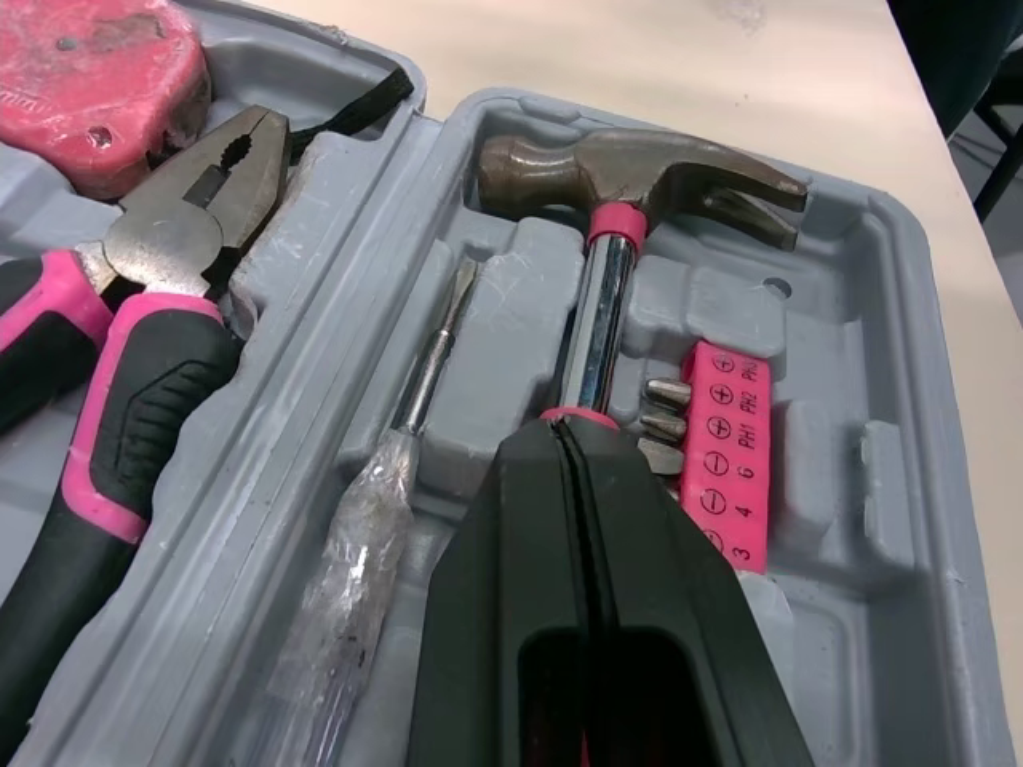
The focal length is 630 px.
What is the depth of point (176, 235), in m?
0.117
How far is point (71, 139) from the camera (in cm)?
13.0
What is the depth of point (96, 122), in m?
0.132
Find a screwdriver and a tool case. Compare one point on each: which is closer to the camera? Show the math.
Screwdriver: at (325, 662), depth ~ 8.2 cm
Tool case: at (868, 603), depth ~ 10.3 cm
Compare the depths: 8.2 < 10.3
Closer to the camera: screwdriver
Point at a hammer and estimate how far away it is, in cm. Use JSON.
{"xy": [627, 176], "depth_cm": 14.0}
